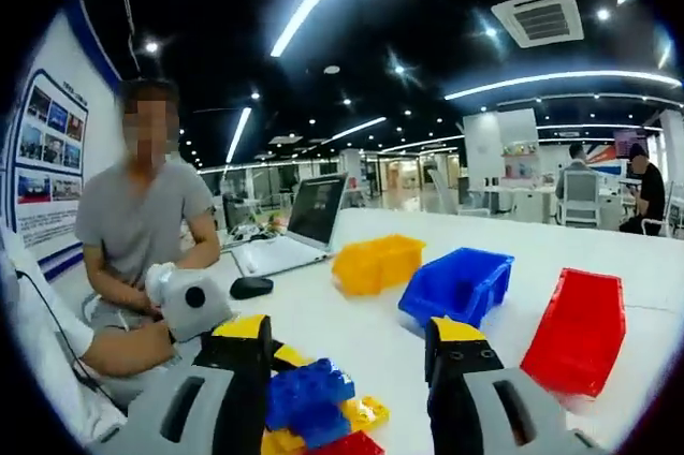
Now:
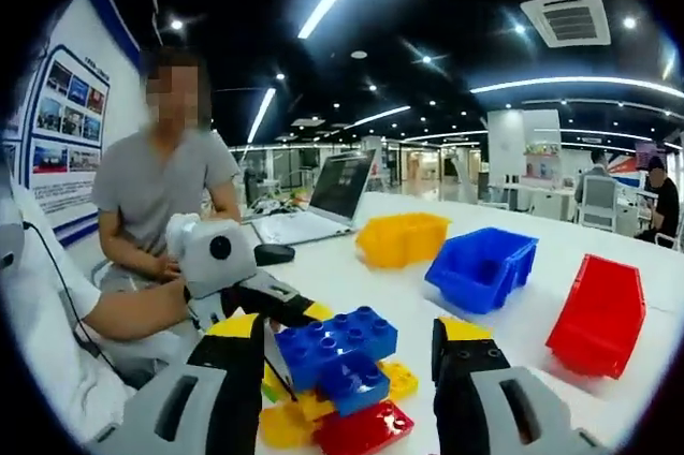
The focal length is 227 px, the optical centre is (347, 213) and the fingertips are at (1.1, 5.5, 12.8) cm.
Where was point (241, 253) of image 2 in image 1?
[214, 301]
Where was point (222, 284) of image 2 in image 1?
[201, 329]
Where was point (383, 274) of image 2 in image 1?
[360, 301]
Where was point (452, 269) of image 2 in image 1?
[426, 297]
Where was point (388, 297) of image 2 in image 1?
[363, 327]
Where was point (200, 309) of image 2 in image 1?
[183, 351]
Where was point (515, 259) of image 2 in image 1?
[487, 285]
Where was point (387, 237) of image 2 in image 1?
[362, 264]
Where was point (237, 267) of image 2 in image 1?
[213, 313]
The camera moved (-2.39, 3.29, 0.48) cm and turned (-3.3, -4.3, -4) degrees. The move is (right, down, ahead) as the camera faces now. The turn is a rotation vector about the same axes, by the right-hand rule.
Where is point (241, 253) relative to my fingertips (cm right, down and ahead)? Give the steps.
Same point in image 1: (214, 301)
Lens distortion: too large to triangulate
Depth ≈ 19.2 cm
Right of the camera ≈ -9.9 cm
Down from the camera ≈ 3.8 cm
Offset = (right, down, depth) - fingertips = (-9.9, 3.8, 19.2) - (1.1, 5.5, 12.8) = (-11.0, -1.7, 6.4) cm
Between the fingers? no
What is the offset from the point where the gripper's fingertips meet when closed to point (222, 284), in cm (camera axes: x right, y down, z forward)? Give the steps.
Same point in image 1: (201, 329)
Lens distortion: too large to triangulate
Depth ≈ 18.0 cm
Right of the camera ≈ -11.6 cm
Down from the camera ≈ 6.7 cm
Offset = (right, down, depth) - fingertips = (-11.6, 6.7, 18.0) - (1.1, 5.5, 12.8) = (-12.7, 1.2, 5.2) cm
Between the fingers? no
